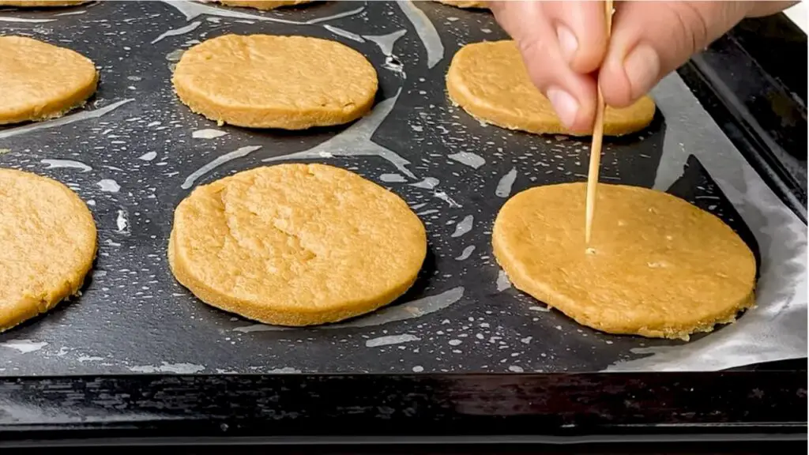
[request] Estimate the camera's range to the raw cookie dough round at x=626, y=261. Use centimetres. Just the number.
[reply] 32.1
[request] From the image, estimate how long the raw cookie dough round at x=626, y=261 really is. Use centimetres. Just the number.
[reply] 6.1
